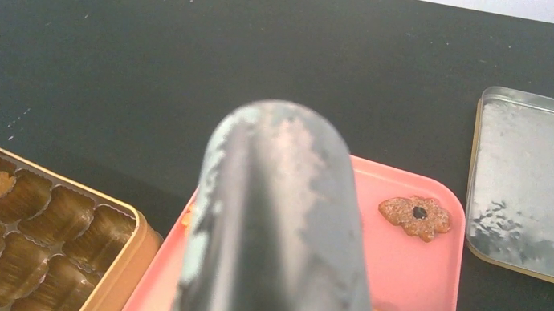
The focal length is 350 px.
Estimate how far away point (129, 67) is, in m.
0.43
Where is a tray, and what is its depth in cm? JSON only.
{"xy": [544, 231], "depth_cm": 27.6}
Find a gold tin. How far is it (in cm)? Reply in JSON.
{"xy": [50, 247], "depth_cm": 24.4}
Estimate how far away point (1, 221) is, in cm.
26.8
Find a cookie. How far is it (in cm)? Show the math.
Position in the image: (417, 214)
Edges: (386, 219), (450, 219)
Apparent span = 450 − 386 = 64 px
True span ≈ 5.1 cm
Depth = focal length × true span ÷ apparent span = 350 × 5.1 ÷ 64 = 27.9 cm
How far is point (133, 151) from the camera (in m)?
0.35
